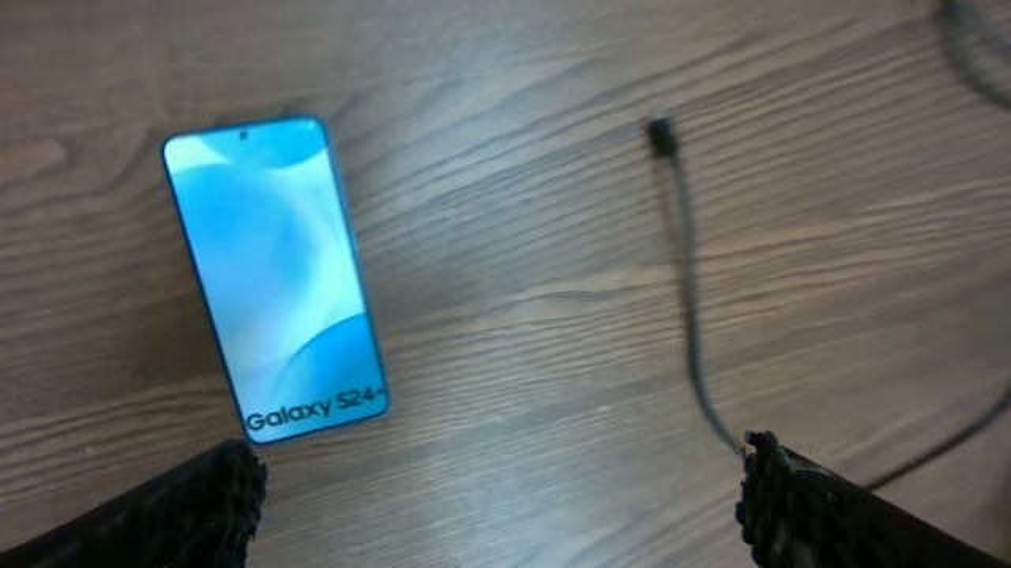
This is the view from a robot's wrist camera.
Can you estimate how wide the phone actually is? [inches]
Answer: 3.0
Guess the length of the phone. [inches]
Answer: 6.1
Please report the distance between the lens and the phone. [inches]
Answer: 9.6
